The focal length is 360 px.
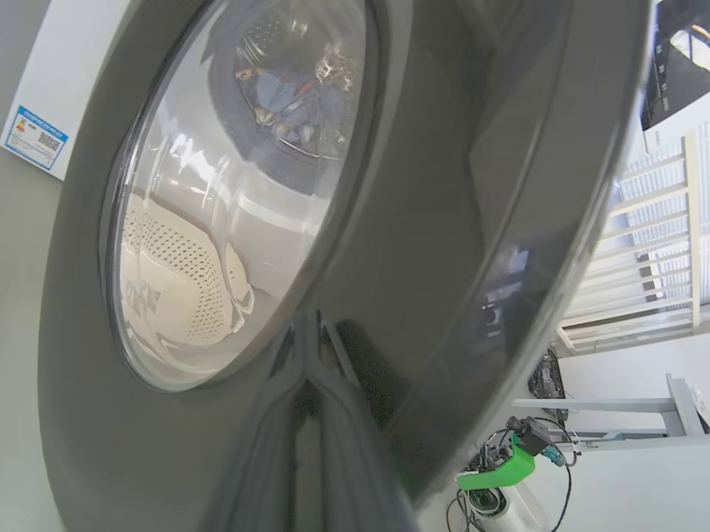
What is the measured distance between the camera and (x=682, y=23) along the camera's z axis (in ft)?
1.10

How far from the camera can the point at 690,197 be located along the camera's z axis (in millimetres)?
1404

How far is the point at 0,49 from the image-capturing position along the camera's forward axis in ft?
1.66

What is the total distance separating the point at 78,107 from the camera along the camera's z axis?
40.0 cm

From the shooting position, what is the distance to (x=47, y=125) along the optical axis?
42.4 centimetres

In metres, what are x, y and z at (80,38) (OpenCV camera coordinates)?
(-0.290, -0.242, 0.332)

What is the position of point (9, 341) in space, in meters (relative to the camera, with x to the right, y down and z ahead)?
(-0.470, 0.105, 0.430)

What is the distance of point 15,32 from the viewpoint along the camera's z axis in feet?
1.74

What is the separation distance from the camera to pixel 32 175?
0.51 metres

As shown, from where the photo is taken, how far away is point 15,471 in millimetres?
397

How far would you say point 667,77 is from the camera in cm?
37.9
